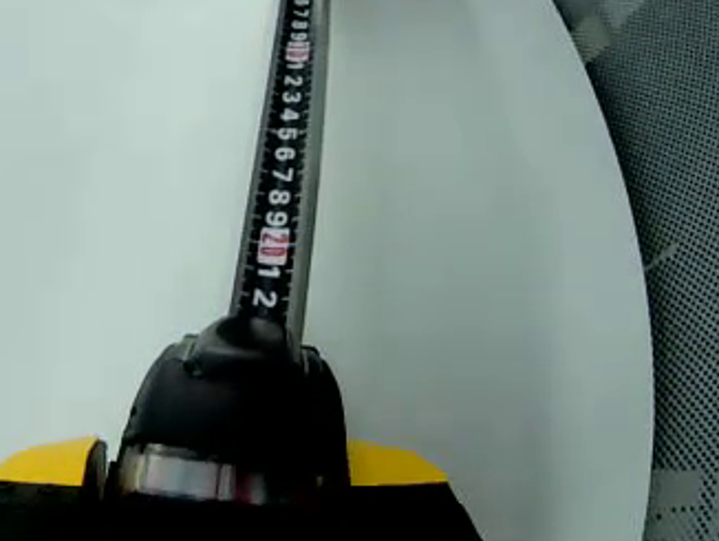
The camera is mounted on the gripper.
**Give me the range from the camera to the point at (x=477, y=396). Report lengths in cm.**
Approximately 17.7 cm.

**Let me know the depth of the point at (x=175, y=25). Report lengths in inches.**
Approximately 8.5 in.

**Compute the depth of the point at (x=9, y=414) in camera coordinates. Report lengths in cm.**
Approximately 13.0 cm.

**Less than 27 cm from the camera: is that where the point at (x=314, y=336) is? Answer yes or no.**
Yes.

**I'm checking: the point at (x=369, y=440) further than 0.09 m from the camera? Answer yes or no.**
Yes.

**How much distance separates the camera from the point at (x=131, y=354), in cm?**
Approximately 15.1 cm.

